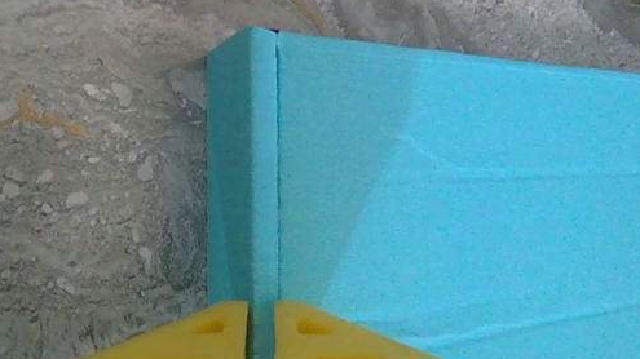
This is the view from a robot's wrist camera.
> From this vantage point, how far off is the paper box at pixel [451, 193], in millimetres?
111
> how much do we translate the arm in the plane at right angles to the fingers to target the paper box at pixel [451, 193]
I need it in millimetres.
right by 43, up by 13
